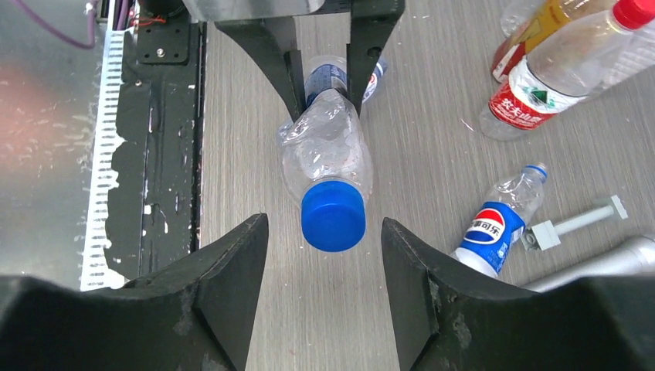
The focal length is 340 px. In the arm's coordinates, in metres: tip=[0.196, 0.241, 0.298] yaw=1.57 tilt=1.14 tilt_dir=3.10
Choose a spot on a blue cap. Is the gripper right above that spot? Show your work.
Blue cap: at (333, 218)
Going straight down, the gripper lands at: (321, 225)
Gap right in the picture: about 0.005 m
Gap up in the picture: about 0.003 m
Picture right, in the arm's axes = (cos(yaw), sin(yaw)) = (cos(1.57), sin(1.57)) = (0.001, 1.000)
Picture up, in the arm's axes = (-sin(yaw), cos(yaw)) = (-1.000, 0.001)
Move = gap right * picture right + gap up * picture up = 0.005 * (0.001, 1.000) + 0.003 * (-1.000, 0.001) = (-0.003, 0.005) m
Goal = tip + move = (0.196, 0.241) + (-0.003, 0.005) = (0.193, 0.246) m
Length of the move = sqrt((-0.003)^2 + 0.005^2) = 0.006 m
Lined up (within 0.02 m)? 0.006 < 0.02, so yes
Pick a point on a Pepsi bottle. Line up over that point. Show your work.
Pepsi bottle: at (514, 197)
Going straight down, the gripper lands at: (321, 225)
Gap right in the picture: about 0.263 m
Gap up in the picture: about 0.073 m
Picture right, in the arm's axes = (cos(yaw), sin(yaw)) = (cos(1.57), sin(1.57)) = (0.001, 1.000)
Picture up, in the arm's axes = (-sin(yaw), cos(yaw)) = (-1.000, 0.001)
Move = gap right * picture right + gap up * picture up = 0.263 * (0.001, 1.000) + 0.073 * (-1.000, 0.001) = (-0.073, 0.263) m
Goal = tip + move = (0.196, 0.241) + (-0.073, 0.263) = (0.123, 0.504) m
Length of the move = sqrt((-0.073)^2 + 0.263^2) = 0.273 m
Lined up before moving (within 0.02 m)? 0.273 >= 0.02, so no
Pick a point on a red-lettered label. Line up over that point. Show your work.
Red-lettered label: at (510, 110)
Going straight down, the gripper lands at: (321, 225)
Gap right in the picture: about 0.251 m
Gap up in the picture: about 0.176 m
Picture right, in the arm's axes = (cos(yaw), sin(yaw)) = (cos(1.57), sin(1.57)) = (0.001, 1.000)
Picture up, in the arm's axes = (-sin(yaw), cos(yaw)) = (-1.000, 0.001)
Move = gap right * picture right + gap up * picture up = 0.251 * (0.001, 1.000) + 0.176 * (-1.000, 0.001) = (-0.176, 0.251) m
Goal = tip + move = (0.196, 0.241) + (-0.176, 0.251) = (0.020, 0.492) m
Length of the move = sqrt((-0.176)^2 + 0.251^2) = 0.307 m
Lined up before moving (within 0.02 m)? 0.307 >= 0.02, so no
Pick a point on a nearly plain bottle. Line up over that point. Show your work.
Nearly plain bottle: at (555, 76)
Going straight down, the gripper lands at: (321, 225)
Gap right in the picture: about 0.253 m
Gap up in the picture: about 0.177 m
Picture right, in the arm's axes = (cos(yaw), sin(yaw)) = (cos(1.57), sin(1.57)) = (0.001, 1.000)
Picture up, in the arm's axes = (-sin(yaw), cos(yaw)) = (-1.000, 0.001)
Move = gap right * picture right + gap up * picture up = 0.253 * (0.001, 1.000) + 0.177 * (-1.000, 0.001) = (-0.177, 0.253) m
Goal = tip + move = (0.196, 0.241) + (-0.177, 0.253) = (0.019, 0.494) m
Length of the move = sqrt((-0.177)^2 + 0.253^2) = 0.309 m
Lined up before moving (within 0.02 m)? 0.309 >= 0.02, so no
